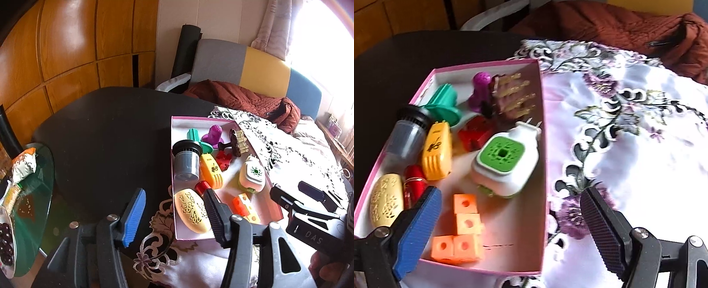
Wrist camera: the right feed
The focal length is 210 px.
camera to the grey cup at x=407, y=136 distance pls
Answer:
About 208mm.
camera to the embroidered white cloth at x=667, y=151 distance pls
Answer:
About 230mm.
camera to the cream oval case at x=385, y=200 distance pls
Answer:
About 166mm.
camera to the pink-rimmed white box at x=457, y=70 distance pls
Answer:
About 330mm.
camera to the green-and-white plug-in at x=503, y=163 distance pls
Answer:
About 177mm.
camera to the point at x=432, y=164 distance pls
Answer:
About 196mm.
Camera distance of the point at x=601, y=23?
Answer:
The depth is 582mm.
